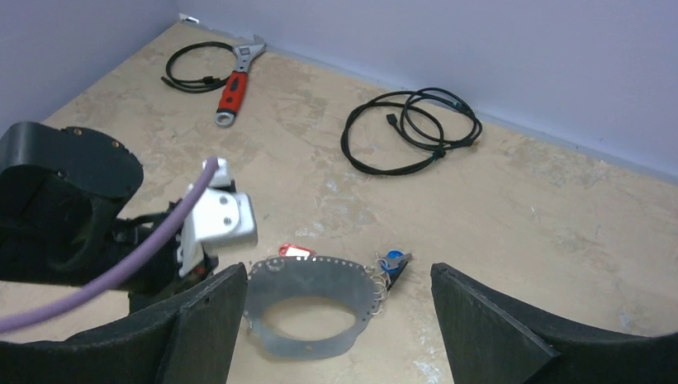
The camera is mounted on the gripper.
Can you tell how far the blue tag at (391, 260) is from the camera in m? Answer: Somewhere near 0.462 m.
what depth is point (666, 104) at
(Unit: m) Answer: Roughly 0.500 m from the viewpoint.
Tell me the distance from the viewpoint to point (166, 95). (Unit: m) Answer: It's about 0.679 m away.
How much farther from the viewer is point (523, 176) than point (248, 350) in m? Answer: That's about 0.132 m.
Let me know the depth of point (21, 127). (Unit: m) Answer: Estimated at 0.202 m.
